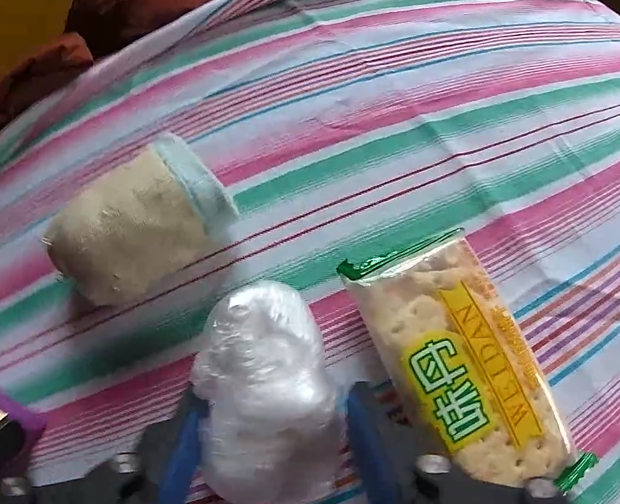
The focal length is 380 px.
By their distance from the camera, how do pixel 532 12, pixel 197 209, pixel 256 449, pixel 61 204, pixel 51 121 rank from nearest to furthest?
pixel 256 449, pixel 197 209, pixel 61 204, pixel 51 121, pixel 532 12

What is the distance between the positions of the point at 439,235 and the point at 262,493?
0.382ft

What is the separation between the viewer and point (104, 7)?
350mm

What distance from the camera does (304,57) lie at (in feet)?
0.725

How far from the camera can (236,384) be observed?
97mm

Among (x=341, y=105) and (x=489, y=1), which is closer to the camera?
(x=341, y=105)

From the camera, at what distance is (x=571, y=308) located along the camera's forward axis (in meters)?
0.134

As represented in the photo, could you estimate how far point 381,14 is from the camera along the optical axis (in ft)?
0.800

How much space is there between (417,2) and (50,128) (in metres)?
0.297

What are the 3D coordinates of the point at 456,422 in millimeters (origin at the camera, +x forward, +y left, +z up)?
(100, -45, -50)

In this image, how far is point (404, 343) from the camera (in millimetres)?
115

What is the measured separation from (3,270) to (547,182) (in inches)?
11.76

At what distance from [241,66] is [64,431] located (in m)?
0.227

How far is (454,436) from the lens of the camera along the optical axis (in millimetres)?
98

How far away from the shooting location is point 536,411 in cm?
9.9

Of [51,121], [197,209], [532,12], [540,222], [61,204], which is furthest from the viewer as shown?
[532,12]

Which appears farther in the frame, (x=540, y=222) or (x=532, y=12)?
(x=532, y=12)

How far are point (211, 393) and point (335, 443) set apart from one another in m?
0.040

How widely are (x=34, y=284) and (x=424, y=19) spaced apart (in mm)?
310

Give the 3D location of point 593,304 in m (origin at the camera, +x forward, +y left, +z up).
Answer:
(0.134, -0.127, -0.019)

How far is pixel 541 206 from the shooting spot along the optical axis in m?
0.159

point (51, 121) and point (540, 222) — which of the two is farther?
point (51, 121)

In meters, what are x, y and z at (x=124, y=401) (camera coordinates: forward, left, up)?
(0.131, 0.074, -0.059)
